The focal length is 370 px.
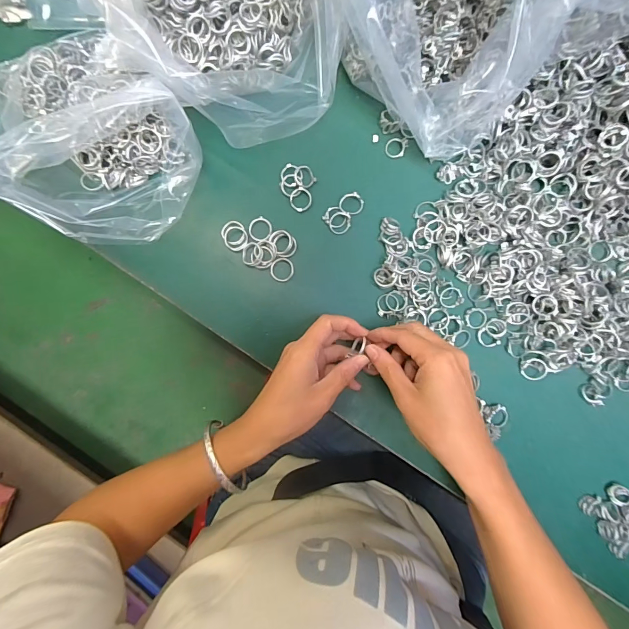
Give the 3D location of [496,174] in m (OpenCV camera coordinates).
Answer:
(0.171, -0.134, 0.366)

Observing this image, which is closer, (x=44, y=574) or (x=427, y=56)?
(x=44, y=574)

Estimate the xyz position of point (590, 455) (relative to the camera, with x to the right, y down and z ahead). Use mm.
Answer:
(264, 135, 381)

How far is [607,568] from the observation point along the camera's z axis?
381mm

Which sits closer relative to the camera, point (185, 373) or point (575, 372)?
point (575, 372)

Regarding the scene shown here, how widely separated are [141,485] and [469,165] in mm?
417

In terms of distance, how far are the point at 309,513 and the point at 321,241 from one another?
264 mm

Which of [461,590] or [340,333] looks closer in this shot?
[340,333]

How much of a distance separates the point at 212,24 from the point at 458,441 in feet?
1.31

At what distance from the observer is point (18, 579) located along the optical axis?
0.20 metres

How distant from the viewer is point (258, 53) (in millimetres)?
333

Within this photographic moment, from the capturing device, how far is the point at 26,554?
215mm

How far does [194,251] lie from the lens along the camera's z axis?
34.6 cm

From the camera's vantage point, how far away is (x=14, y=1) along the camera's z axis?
1.080ft

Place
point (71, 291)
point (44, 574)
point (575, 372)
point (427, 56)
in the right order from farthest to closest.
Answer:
point (71, 291) > point (575, 372) > point (427, 56) > point (44, 574)

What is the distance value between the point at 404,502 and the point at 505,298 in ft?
0.89

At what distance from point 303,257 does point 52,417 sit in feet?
3.51

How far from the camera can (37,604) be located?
186mm

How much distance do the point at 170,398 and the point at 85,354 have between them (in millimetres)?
290

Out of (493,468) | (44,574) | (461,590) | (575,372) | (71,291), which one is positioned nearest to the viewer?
(44,574)

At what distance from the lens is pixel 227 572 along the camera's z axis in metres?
0.22

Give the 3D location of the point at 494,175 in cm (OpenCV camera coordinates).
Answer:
(17.0, -13.3, 36.7)

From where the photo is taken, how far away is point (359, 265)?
0.36m
